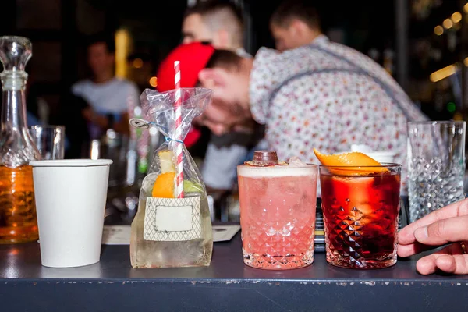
(1) Would the faceted tumbler glass seen at (360, 215) make it through a 5 centimetres-wide passage?
[A] Yes [B] No
Solution: B
(2) Before I do anything, I need to know how wide the white paper cup is.
[A] 4.7 centimetres [B] 6.9 centimetres
Solution: B
(3) I want to know how far the white paper cup seen at (70, 210) is from the tall empty glass seen at (435, 165).
[A] 21.1 centimetres [B] 31.5 centimetres [C] 47.0 centimetres
Solution: C
(4) narrower than 10 centimetres, the tall empty glass seen at (435, 165)?
[A] No [B] Yes
Solution: B
(5) how far is the red baseball cap seen at (187, 73) from the clear plastic bag seen at (160, 193) in real life
[A] 78.9 centimetres [B] 36.2 centimetres
Solution: A
